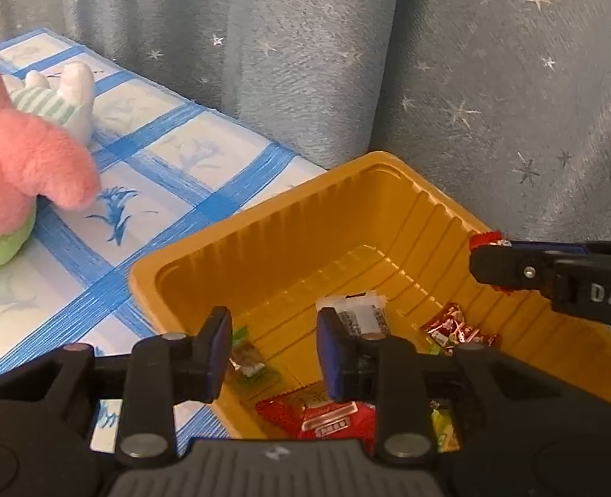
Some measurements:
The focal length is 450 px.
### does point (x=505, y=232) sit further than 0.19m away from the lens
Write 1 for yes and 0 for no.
1

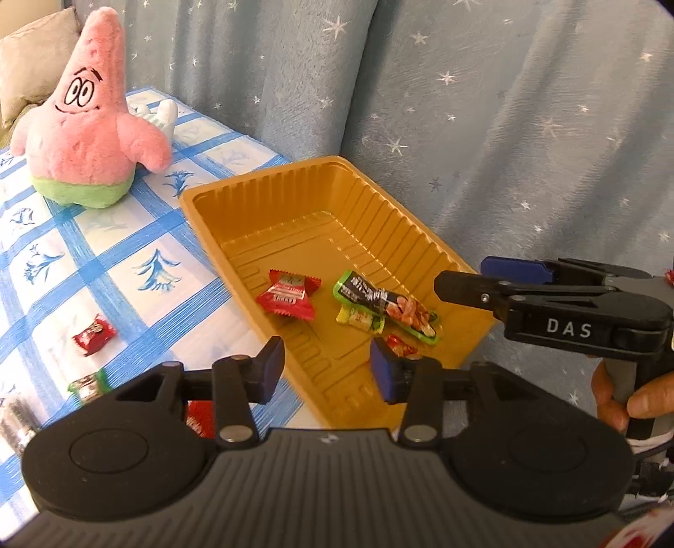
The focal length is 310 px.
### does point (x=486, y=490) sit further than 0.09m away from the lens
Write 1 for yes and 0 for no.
0

